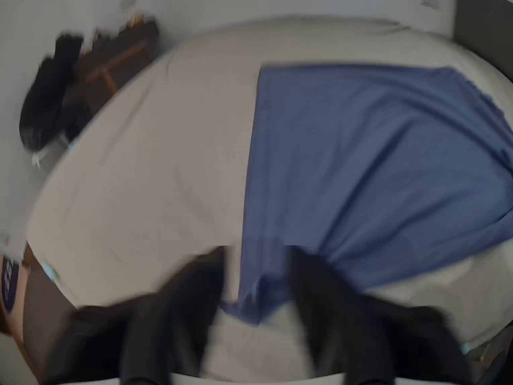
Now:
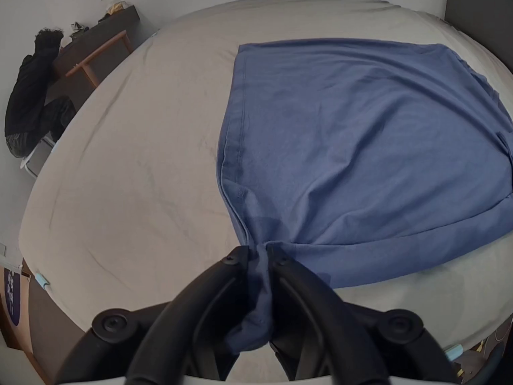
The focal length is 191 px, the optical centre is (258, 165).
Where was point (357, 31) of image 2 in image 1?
[371, 55]
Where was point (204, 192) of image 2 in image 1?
[233, 201]
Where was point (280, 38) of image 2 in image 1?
[299, 60]
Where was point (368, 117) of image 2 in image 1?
[384, 137]
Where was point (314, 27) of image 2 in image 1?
[331, 50]
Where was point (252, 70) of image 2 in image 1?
[275, 89]
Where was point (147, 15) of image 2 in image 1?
[167, 27]
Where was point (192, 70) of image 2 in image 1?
[216, 86]
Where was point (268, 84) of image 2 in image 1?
[291, 104]
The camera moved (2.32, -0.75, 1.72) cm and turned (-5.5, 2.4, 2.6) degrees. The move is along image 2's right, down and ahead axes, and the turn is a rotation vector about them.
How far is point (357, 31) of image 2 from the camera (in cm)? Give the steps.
Same point in image 1: (371, 55)
Lens distortion: too large to triangulate
Estimated depth ≈ 40.9 cm
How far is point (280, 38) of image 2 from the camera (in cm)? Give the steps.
Same point in image 1: (299, 60)
Lens distortion: too large to triangulate
Estimated depth ≈ 41.8 cm
